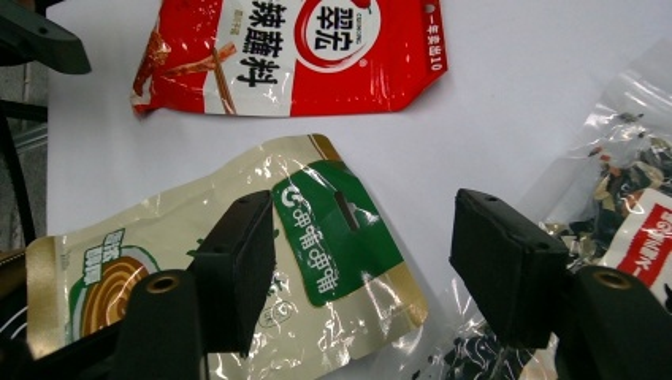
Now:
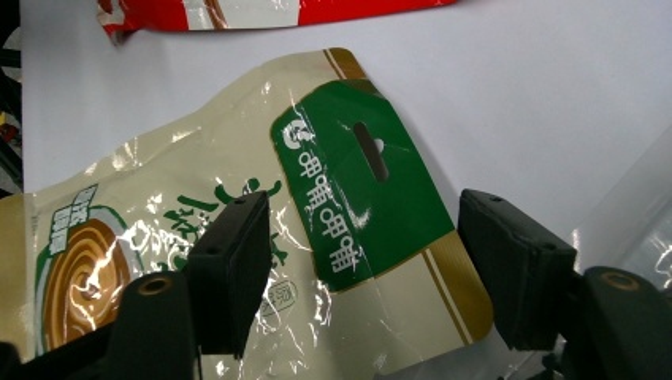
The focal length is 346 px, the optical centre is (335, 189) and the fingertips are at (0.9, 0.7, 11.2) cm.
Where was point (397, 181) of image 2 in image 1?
[365, 231]
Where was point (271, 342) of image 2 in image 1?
[272, 347]
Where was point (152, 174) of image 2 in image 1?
[175, 222]
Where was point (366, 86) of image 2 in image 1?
[341, 165]
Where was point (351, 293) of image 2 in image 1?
[332, 306]
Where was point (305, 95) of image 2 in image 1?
[297, 169]
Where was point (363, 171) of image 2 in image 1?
[341, 224]
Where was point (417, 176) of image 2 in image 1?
[379, 229]
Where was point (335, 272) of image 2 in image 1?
[321, 293]
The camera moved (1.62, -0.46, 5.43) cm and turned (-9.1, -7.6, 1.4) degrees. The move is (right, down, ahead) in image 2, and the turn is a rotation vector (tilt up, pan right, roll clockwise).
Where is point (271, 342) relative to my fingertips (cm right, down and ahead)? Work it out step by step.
Same point in image 1: (272, 347)
Lens distortion: small
Without the rotation = (272, 347) rotated by (9.1, 7.6, -1.4) degrees = (324, 284)
Disparity in y = 284 - 342 = -58 px
Pixels from centre = 284 - 189 = 95 px
Depth = (focal length * move down - pixels from centre * move ahead) / disparity = (346 * (-0.46) - 95 * 5.43) / (-58) = (-159.16 - 515.85) / (-58) = -675.01 / (-58) = 11.6 cm
Right of the camera = (x - centre x) * depth / focal length = (271 - 335) * 11.6 / 346 = -2.1 cm
Down from the camera = (y - centre y) * depth / focal length = (342 - 189) * 11.6 / 346 = 5.1 cm
Offset = (right, down, depth) - fingertips = (-2.1, 5.1, 11.6) - (0.9, 0.7, 11.2) = (-3.0, 4.4, 0.4) cm
Between the fingers? no
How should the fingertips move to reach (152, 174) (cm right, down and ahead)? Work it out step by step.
Same point in image 1: (175, 222)
Lens distortion: small
Without the rotation = (175, 222) rotated by (9.1, 7.6, -1.4) degrees = (228, 170)
Disparity in x = 228 - 152 = 76 px
Pixels from centre = 228 - 335 = -107 px
Depth = (focal length * move right - pixels from centre * move ahead) / disparity = (346 * 1.62 - (-107) * 5.43) / 76 = (560.52 - (-581.01)) / 76 = 1141.53 / 76 = 15.0 cm
Right of the camera = (x - centre x) * depth / focal length = (152 - 335) * 15.0 / 346 = -7.9 cm
Down from the camera = (y - centre y) * depth / focal length = (174 - 189) * 15.0 / 346 = -0.7 cm
Offset = (right, down, depth) - fingertips = (-7.9, -0.7, 15.0) - (0.9, 0.7, 11.2) = (-8.8, -1.4, 3.8) cm
Between the fingers? no
